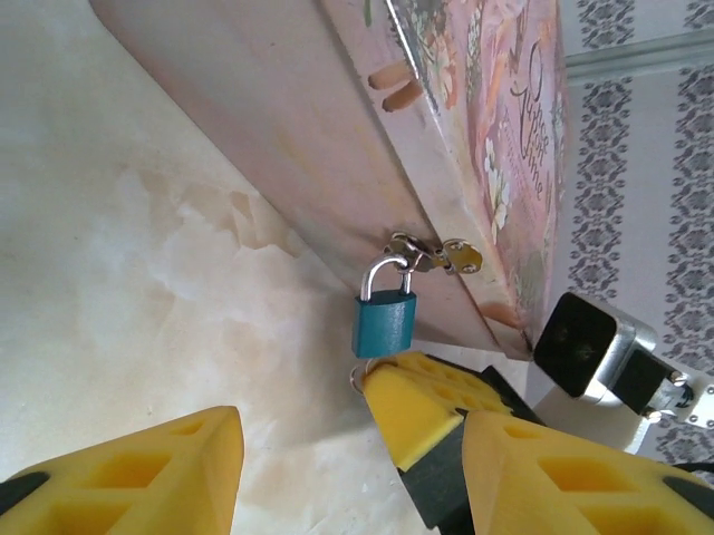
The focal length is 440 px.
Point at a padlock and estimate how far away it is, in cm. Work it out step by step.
Pixel: (385, 312)
Opposite edges: (381, 355), (389, 254)
Apparent size = √((389 − 381)² + (355 − 254)²) = 101 px
Actual size ≈ 4.0 cm
Distance = focal length × actual size ÷ apparent size = 440 × 4.0 ÷ 101 = 17.4 cm
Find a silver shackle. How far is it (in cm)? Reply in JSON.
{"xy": [387, 259], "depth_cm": 16.5}
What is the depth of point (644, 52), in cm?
69.2
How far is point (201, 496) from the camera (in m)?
0.07
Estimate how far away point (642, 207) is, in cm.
67.7
